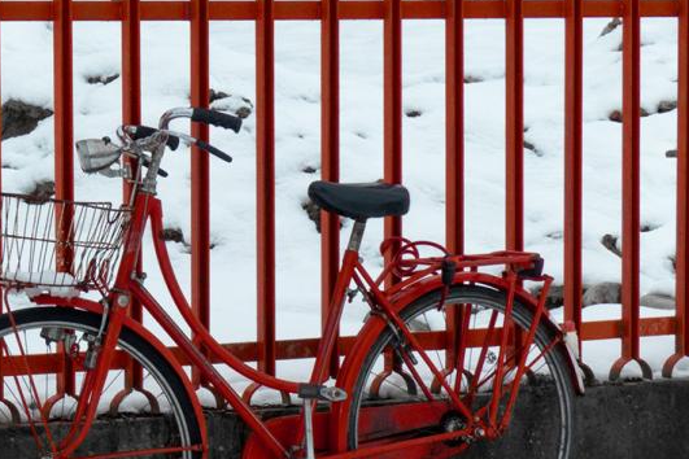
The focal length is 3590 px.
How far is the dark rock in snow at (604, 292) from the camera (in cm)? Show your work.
Edge pixels: (583, 295), (621, 291)
Real size ≈ 15.7 cm
Apparent size = sqrt((621 - 583)^2 + (295 - 291)^2) = 38 px
Depth = focal length * real size / apparent size = 3590 * 15.7 / 38 = 1483.2 cm
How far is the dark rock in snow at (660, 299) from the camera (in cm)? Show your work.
Edge pixels: (640, 299), (675, 301)
Real size ≈ 14.2 cm
Apparent size = sqrt((675 - 640)^2 + (301 - 299)^2) = 35 px
Depth = focal length * real size / apparent size = 3590 * 14.2 / 35 = 1456.5 cm
